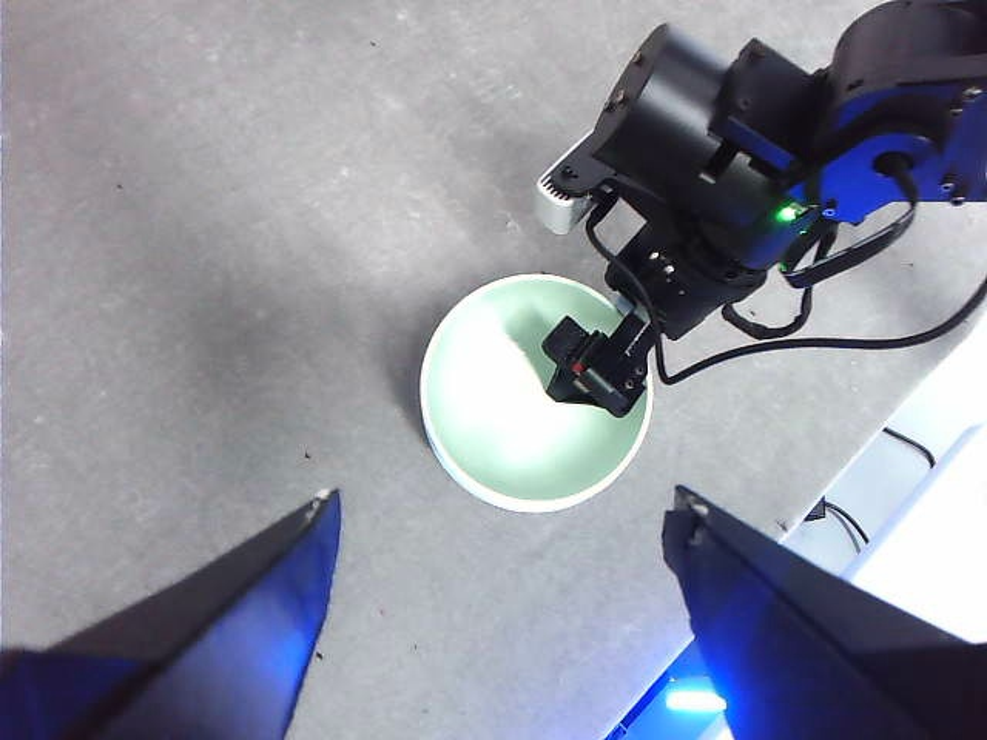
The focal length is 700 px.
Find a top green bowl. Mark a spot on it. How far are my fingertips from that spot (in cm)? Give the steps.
Where the fingertips would meet: pixel (504, 512), depth ≈ 13.3 cm
Top green bowl: pixel (494, 410), depth ≈ 47.7 cm
Ahead = object depth − fingertip depth = 47.7 − 13.3 = 34.4 cm
Right of the fingertips ≈ -0.7 cm
Down from the fingertips ≈ 0.0 cm
Total distance = √(ahead² + right² + down²) = √(34.4² + (-0.7)² + 0.0²) = 34.4 cm
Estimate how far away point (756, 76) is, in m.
0.275
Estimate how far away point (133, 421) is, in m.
0.452
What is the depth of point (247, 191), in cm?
51.7
